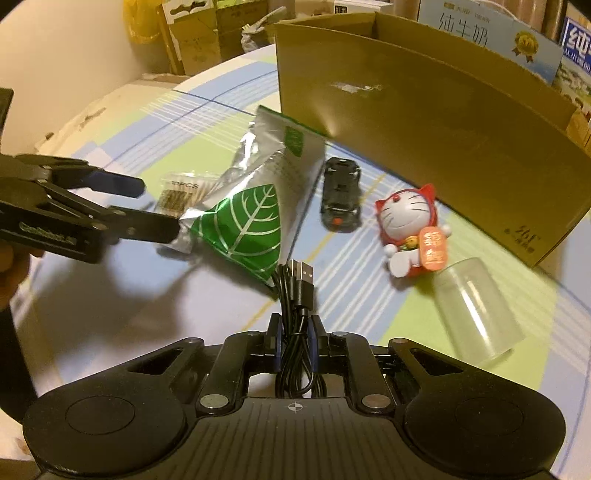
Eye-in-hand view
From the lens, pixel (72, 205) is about 11.0cm away.
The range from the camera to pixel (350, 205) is 21.7cm.
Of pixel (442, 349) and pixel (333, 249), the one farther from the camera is pixel (333, 249).
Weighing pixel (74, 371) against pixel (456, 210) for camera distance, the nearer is pixel (74, 371).
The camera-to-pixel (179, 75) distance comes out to 107.4cm.
